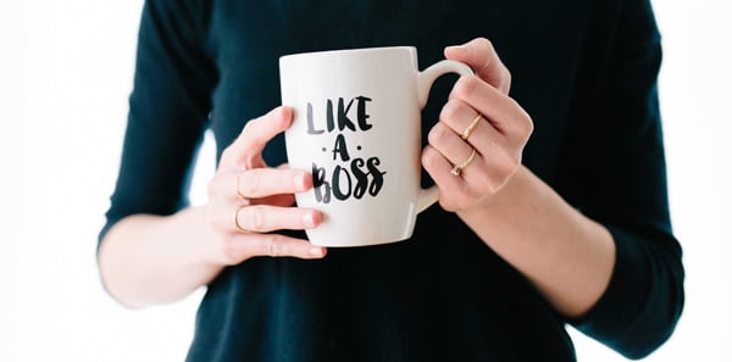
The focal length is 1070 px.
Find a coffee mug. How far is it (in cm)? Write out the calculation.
Pixel: (360, 139)
Opposite edges: (355, 49), (365, 244)
Apparent size = √((365 − 355)² + (244 − 49)²) = 195 px
Actual size ≈ 11.6 cm
Distance from the camera = focal length × actual size / apparent size = 1070 × 11.6 / 195 = 63.7 cm
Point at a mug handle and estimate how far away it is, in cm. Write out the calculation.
Pixel: (422, 98)
Opposite edges: (421, 211), (442, 60)
Apparent size = √((442 − 421)² + (211 − 60)²) = 152 px
Actual size ≈ 9.1 cm
Distance from the camera = focal length × actual size / apparent size = 1070 × 9.1 / 152 = 64.1 cm
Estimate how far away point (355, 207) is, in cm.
64.6
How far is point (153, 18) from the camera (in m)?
0.817
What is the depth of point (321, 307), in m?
0.749
